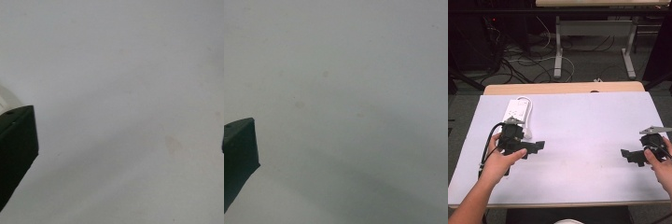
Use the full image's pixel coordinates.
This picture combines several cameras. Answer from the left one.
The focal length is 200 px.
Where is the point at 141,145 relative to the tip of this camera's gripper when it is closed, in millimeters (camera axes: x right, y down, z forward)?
(20, 35, 114)

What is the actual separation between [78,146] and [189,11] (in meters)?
0.311

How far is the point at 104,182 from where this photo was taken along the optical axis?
200 millimetres

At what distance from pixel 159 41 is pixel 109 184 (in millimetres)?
220

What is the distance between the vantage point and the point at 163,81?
0.892ft

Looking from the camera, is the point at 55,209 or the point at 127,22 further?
the point at 127,22

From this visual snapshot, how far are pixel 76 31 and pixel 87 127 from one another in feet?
0.466

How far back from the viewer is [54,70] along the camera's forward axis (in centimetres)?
24.4

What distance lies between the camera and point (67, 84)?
0.786ft

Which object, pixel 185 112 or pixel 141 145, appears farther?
pixel 185 112

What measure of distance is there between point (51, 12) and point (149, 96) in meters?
0.180

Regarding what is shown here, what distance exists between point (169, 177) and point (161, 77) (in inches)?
5.22

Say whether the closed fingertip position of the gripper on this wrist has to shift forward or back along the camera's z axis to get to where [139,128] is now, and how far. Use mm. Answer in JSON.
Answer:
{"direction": "forward", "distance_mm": 122}

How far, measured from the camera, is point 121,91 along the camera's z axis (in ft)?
0.822

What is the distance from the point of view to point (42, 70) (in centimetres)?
24.1

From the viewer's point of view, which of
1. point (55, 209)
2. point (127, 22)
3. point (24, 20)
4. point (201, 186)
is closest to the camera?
point (55, 209)

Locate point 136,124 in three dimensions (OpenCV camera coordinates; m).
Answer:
(0.029, 0.015, 0.235)

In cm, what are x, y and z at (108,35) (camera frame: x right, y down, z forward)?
(-0.4, -10.8, 28.7)

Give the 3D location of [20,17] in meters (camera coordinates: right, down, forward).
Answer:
(-0.121, -0.126, 0.270)

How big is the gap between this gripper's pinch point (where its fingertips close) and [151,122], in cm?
13.4

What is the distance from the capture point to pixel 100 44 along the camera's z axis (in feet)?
0.909

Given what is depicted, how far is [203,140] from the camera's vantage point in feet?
0.805

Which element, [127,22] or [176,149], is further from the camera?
[127,22]

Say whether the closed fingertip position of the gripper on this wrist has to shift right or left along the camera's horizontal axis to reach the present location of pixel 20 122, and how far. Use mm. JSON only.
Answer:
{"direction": "left", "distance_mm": 50}

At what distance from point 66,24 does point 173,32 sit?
6.53 inches

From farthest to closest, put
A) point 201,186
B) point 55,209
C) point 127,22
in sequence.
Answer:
point 127,22
point 201,186
point 55,209

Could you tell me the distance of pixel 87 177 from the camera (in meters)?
0.199
